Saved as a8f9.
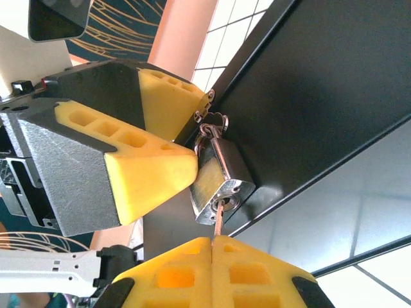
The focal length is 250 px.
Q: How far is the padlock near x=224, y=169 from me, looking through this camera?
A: Around 0.104 meters.
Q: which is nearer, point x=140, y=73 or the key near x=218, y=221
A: The key near x=218, y=221.
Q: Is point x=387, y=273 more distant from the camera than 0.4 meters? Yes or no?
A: No.
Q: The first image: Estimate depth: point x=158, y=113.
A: Around 0.183 meters.
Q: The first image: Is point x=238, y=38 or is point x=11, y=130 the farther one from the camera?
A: Point x=238, y=38.
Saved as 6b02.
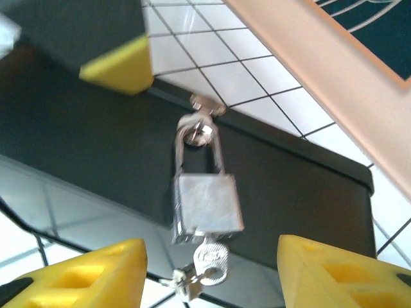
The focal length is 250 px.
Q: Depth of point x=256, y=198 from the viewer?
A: Around 0.133 meters.
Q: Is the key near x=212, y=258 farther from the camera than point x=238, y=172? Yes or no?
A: No.
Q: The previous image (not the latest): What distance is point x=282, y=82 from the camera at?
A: Around 0.106 meters.
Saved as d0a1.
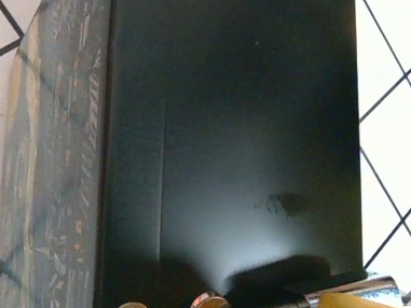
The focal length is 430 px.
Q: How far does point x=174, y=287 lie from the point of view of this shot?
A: Around 0.097 meters.
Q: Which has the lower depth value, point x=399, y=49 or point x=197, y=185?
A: Point x=197, y=185.
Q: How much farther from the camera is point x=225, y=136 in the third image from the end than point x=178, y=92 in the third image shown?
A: 0.032 meters.
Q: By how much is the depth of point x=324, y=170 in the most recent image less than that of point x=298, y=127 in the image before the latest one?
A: 0.319 meters.
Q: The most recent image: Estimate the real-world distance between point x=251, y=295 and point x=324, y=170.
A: Around 0.043 meters.
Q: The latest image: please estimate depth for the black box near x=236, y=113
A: Around 0.115 meters.
